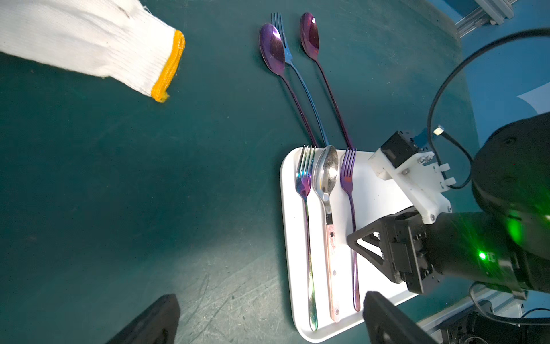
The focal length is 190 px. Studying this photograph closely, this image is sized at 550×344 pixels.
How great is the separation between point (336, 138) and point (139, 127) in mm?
249

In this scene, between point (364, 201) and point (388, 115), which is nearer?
point (364, 201)

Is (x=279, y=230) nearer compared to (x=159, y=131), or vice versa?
(x=159, y=131)

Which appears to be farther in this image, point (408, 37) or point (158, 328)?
point (408, 37)

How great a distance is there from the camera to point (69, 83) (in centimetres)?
16.4

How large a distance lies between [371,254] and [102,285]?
0.914 ft

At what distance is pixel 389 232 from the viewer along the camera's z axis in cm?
20.6

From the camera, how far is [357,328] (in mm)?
261

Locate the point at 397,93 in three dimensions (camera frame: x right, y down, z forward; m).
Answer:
(0.248, -0.159, 0.381)

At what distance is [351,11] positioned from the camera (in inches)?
13.78

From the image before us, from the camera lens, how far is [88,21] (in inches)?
6.49

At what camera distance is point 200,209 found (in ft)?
0.65

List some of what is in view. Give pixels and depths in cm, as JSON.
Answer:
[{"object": "purple fork", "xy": [347, 179], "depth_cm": 28.1}, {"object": "white tray", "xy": [378, 190], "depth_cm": 31.4}, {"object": "blue fork", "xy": [286, 50], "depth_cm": 26.6}, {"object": "silver spoon", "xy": [326, 175], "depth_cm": 24.7}, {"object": "rainbow fork", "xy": [306, 208], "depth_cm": 24.6}]

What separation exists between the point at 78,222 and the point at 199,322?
0.13 metres

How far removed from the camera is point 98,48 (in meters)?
0.17

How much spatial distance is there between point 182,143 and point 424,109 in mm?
487

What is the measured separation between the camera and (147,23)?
0.18m

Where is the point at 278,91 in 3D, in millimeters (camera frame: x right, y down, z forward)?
(8, -109, 257)
